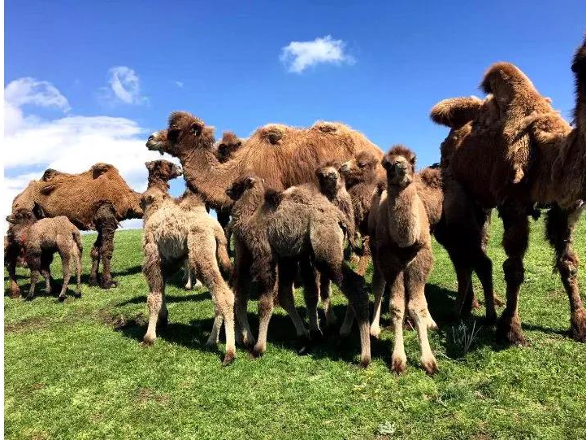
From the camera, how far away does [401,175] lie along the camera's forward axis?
199 inches

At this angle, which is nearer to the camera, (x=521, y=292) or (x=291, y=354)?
(x=291, y=354)

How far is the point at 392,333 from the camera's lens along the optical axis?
6.89 meters

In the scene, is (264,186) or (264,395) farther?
(264,186)

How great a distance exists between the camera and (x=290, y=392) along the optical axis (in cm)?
523

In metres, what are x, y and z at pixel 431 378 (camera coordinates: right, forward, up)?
(1.70, 5.27, -1.95)

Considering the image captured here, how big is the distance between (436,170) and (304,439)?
16.5ft

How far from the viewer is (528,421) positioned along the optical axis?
427cm

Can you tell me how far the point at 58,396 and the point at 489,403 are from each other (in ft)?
17.2

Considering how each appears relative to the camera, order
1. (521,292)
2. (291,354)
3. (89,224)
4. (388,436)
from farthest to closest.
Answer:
1. (89,224)
2. (521,292)
3. (291,354)
4. (388,436)

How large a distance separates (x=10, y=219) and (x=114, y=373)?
30.7 ft

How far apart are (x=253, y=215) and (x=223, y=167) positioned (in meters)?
2.88

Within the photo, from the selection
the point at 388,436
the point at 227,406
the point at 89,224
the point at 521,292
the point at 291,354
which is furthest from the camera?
the point at 89,224

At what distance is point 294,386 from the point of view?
5.36 m

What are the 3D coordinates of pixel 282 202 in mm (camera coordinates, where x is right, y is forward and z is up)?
(-160, 6522, 260)

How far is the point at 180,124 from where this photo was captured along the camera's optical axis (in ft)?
30.0

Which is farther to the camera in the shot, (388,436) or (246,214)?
(246,214)

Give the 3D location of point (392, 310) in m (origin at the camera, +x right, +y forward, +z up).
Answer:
(1.31, 5.66, -1.19)

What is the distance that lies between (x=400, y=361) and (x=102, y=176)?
12815 millimetres

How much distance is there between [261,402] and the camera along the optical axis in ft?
16.6

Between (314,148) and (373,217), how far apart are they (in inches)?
136

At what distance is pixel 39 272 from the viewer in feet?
40.9

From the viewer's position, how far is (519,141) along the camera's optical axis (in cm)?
605
